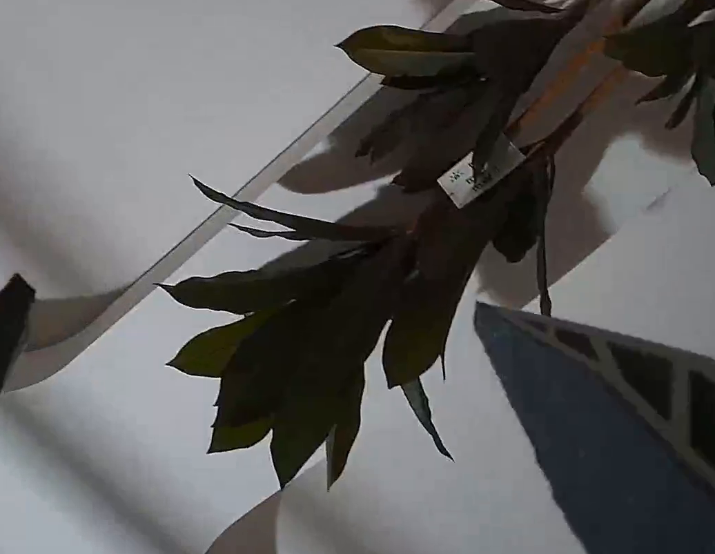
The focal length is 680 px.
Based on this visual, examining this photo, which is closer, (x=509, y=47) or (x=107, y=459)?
(x=509, y=47)

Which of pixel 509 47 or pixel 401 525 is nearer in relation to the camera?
pixel 509 47

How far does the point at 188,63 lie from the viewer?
1290 mm

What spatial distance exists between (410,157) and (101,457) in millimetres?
877

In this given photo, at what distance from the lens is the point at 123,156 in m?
1.356

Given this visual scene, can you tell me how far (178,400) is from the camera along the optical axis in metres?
1.342

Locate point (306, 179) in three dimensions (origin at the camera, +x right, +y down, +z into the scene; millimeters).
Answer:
(-85, -166, 1191)

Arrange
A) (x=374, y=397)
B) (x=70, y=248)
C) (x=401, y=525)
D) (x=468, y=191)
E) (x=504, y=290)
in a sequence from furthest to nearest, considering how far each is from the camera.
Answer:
(x=401, y=525), (x=374, y=397), (x=70, y=248), (x=504, y=290), (x=468, y=191)

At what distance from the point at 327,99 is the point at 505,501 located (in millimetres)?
1028

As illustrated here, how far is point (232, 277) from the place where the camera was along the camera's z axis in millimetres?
1064

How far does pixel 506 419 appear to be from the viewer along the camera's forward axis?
1.596 m

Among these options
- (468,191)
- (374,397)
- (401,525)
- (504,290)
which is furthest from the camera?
(401,525)

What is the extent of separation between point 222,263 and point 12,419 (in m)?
0.570

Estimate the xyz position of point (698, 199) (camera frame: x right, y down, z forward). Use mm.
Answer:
(723, -149, 1438)

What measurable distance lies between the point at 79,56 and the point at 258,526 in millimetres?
1158

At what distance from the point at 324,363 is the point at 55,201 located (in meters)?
0.784

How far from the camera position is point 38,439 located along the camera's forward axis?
136.4 cm

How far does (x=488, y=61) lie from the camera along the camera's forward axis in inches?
40.83

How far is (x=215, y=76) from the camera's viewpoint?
1.304m

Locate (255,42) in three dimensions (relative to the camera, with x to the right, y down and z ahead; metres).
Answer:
(-0.197, -0.461, 1.283)

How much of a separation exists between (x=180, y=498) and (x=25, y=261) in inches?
24.13

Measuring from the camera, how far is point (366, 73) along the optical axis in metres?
1.324
